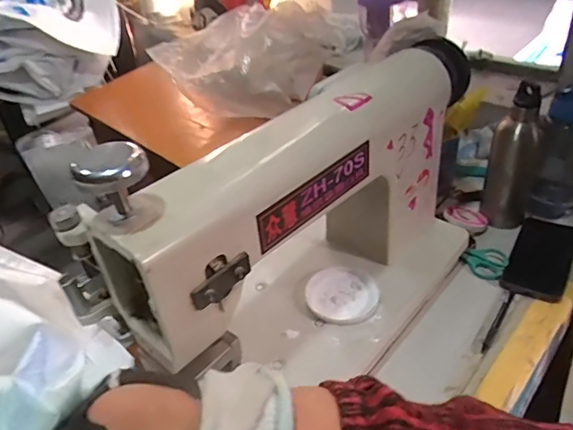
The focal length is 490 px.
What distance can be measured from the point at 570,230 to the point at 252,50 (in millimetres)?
707

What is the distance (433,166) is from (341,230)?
0.501 ft

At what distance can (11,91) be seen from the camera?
5.027 feet

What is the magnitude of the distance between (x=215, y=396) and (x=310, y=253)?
0.483 metres

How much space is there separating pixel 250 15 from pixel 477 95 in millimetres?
595

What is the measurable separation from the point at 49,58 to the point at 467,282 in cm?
135.3

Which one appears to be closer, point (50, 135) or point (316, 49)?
point (316, 49)

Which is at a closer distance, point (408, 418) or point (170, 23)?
point (408, 418)

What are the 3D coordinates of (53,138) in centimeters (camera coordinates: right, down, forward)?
(-76.8, -25.2, 160.8)

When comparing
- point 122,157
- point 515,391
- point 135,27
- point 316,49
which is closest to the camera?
point 122,157

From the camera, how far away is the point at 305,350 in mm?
562

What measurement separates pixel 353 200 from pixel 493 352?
250 millimetres

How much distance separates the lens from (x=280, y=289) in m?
0.633

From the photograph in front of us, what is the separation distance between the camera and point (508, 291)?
661mm

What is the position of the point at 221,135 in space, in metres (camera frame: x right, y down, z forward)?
(-0.153, -0.188, 1.159)

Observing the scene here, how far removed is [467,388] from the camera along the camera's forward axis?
56.4cm

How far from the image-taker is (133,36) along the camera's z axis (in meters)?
1.871

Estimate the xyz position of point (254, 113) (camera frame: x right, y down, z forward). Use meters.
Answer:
(-0.071, -0.223, 1.078)

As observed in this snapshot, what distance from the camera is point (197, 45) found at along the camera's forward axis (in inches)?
43.10

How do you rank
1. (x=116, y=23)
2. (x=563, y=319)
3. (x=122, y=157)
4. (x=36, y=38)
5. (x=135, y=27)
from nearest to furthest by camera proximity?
(x=122, y=157)
(x=563, y=319)
(x=36, y=38)
(x=116, y=23)
(x=135, y=27)

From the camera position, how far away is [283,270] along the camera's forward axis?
2.149 feet

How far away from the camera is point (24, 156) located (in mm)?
1579

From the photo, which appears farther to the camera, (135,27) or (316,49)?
(135,27)
